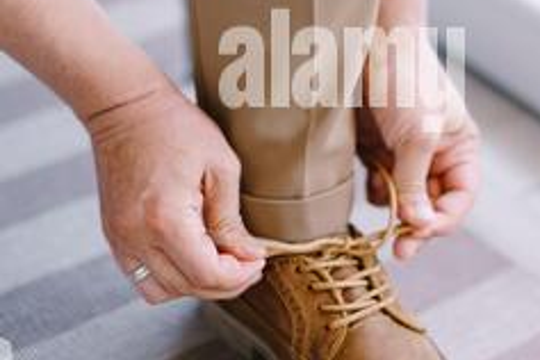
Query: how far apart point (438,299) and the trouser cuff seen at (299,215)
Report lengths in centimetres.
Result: 20
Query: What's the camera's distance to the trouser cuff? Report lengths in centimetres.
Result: 137
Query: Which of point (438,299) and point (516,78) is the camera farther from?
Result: point (516,78)
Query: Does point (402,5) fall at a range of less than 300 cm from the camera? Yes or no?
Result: yes
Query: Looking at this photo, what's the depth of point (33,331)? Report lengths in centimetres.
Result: 148
